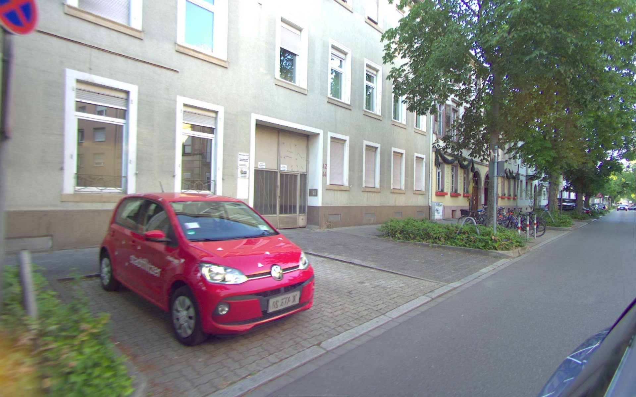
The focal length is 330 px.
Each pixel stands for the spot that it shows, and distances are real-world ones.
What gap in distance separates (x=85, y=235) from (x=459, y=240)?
31.7ft

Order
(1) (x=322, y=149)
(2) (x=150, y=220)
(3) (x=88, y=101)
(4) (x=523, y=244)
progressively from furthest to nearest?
(1) (x=322, y=149) > (4) (x=523, y=244) > (3) (x=88, y=101) > (2) (x=150, y=220)

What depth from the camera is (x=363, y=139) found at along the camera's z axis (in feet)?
49.5

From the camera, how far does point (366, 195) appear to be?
1530cm

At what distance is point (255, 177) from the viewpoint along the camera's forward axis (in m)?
11.6

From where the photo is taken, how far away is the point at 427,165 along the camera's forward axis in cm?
1985

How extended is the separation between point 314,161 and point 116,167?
7.15m

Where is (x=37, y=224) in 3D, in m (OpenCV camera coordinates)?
(-5.74, 0.59, 6.82)

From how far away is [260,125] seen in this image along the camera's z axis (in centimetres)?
1163

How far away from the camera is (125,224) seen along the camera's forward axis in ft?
15.3

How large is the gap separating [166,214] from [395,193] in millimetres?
14037

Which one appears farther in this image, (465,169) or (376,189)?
(465,169)

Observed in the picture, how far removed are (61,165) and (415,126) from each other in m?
16.4

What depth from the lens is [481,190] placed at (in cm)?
2778

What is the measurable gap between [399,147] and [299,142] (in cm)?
673

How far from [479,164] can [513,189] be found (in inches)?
443

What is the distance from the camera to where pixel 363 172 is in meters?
15.1

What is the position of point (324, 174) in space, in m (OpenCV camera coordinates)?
(0.42, -0.78, 13.20)

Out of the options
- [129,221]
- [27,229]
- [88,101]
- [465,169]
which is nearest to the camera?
[129,221]

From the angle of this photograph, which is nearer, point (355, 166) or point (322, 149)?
point (322, 149)

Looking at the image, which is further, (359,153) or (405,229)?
(359,153)

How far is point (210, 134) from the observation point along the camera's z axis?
987 cm

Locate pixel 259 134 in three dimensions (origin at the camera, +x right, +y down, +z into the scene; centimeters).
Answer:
(-192, -206, 1165)
